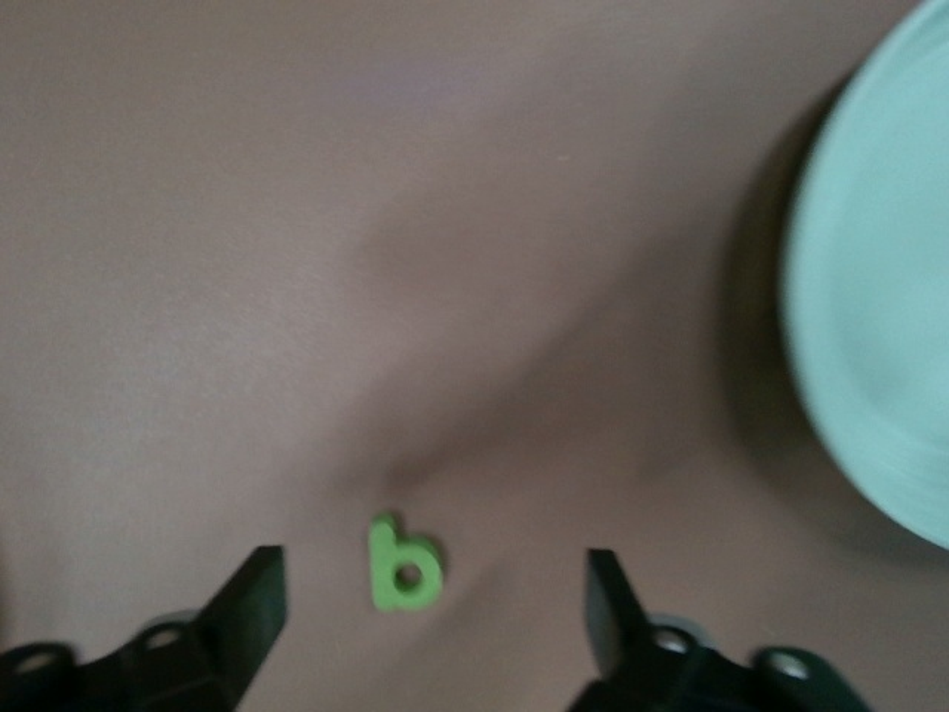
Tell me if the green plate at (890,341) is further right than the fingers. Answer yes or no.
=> yes
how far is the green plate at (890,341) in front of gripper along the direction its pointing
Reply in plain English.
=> Projected onto the approach axis, the distance from the fingertips to the green plate at (890,341) comes to 40 millimetres.
